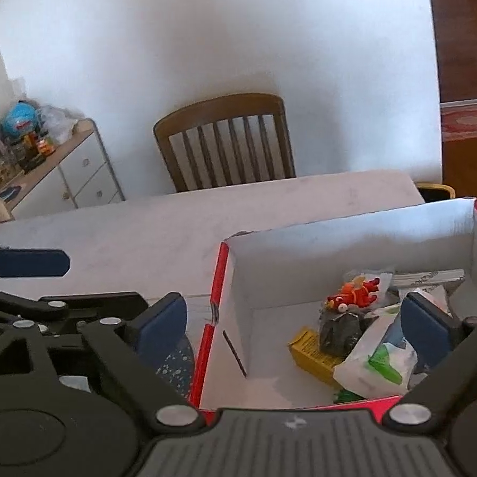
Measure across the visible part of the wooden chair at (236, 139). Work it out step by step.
Actual span ≈ 44.7 cm
Edges: (159, 151), (289, 132)
Span in pixels = √((289 - 159)² + (151 - 132)²) = 131 px
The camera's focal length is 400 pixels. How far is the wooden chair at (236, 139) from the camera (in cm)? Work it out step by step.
Distance from the camera = focal length · actual span / span in pixels = 400 · 44.7 / 131 = 136.5 cm
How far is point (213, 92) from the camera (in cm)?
134.9
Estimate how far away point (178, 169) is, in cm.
134.7
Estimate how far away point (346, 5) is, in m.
1.180
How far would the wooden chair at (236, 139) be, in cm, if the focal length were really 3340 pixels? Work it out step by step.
Distance from the camera = focal length · actual span / span in pixels = 3340 · 44.7 / 131 = 1139.7 cm
